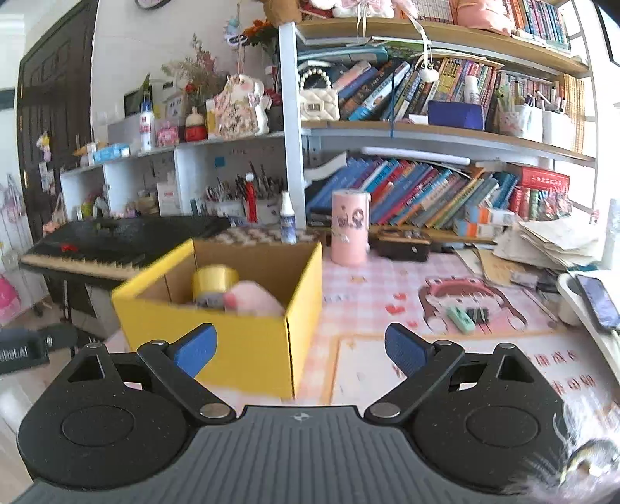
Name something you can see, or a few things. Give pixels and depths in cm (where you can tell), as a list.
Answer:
- pink cylinder (350, 228): 61.2 cm
- small spray bottle (288, 218): 63.2 cm
- phone (599, 302)

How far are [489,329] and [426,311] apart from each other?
4.63 inches

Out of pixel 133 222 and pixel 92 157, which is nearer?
pixel 133 222

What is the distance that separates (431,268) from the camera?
605 mm

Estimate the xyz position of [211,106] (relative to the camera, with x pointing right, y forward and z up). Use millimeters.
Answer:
(-256, 740, 442)

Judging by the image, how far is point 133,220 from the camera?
0.87 m

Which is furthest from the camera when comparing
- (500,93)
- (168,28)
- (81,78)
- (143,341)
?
(81,78)

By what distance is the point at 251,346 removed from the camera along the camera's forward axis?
280 millimetres

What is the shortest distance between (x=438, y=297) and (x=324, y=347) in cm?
25.2

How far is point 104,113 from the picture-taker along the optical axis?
1.09 meters

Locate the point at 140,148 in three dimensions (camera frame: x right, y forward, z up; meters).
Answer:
(-0.601, 0.924, 0.411)

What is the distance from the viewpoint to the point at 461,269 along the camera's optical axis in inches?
23.53

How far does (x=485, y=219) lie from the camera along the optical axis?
2.161ft

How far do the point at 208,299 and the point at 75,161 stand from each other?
1.54 meters

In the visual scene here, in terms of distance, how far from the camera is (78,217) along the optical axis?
1.05 metres

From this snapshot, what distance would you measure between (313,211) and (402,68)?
0.47m

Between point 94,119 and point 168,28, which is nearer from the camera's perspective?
point 168,28

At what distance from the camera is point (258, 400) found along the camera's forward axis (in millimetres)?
305
